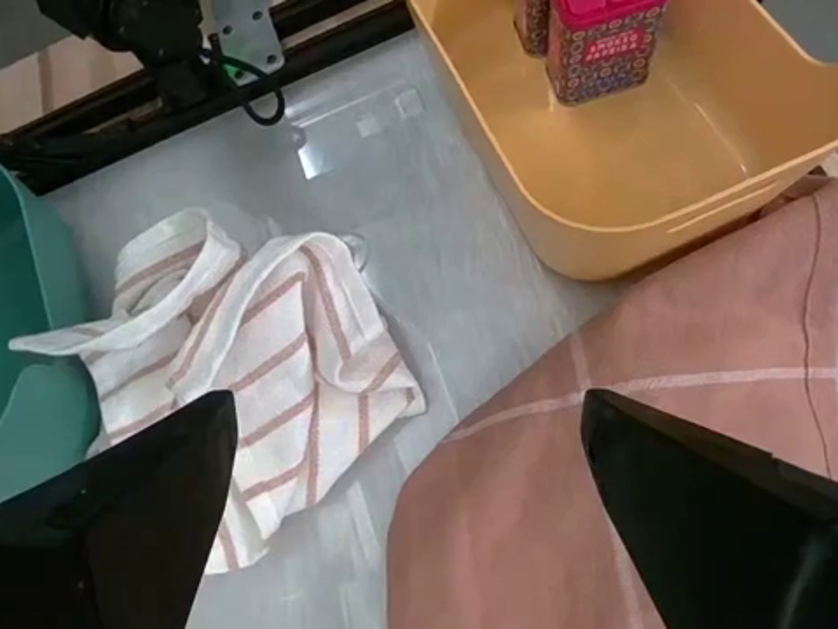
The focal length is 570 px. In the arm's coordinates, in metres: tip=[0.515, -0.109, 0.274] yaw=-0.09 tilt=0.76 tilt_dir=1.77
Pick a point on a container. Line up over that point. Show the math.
Container: pixel (601, 28)
Spot straight below the gripper: (487, 490)
Error right in the picture ≈ 0.096 m
Error up in the picture ≈ 0.274 m
Picture right, in the arm's axes = (cos(yaw), sin(yaw)) = (cos(-0.09), sin(-0.09)) = (0.996, -0.090)
Picture up, in the arm's axes = (-sin(yaw), cos(yaw)) = (0.090, 0.996)
Move = error right × picture right + error up × picture up = 0.096 × (0.996, -0.090) + 0.274 × (0.090, 0.996) = (0.120, 0.264) m
New position = tip + move = (0.515, -0.109) + (0.120, 0.264) = (0.635, 0.155) m
Length of the move = √(0.120² + 0.264²) = 0.290 m
Already lined up (within 0.02 m)? 0.290 ≥ 0.02, so no
